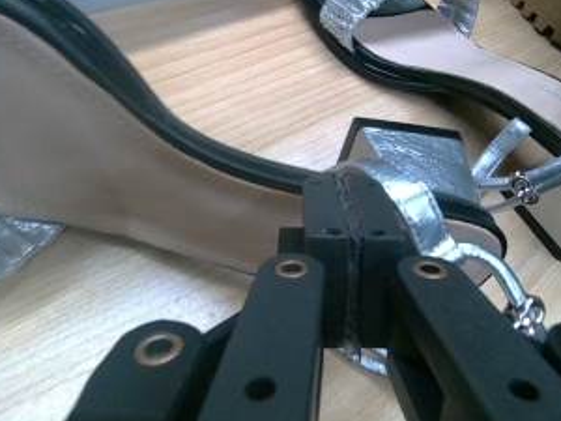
- Give the depth of the surface at (320, 266) relative to the camera.
- 7.7 cm
- From the surface at (126, 212), how far is the heel block at pixel (417, 158)?
- 10.5 cm
- Between the surface at (451, 275) and the heel block at pixel (417, 158), what's closest to the camera?
- The surface at (451, 275)
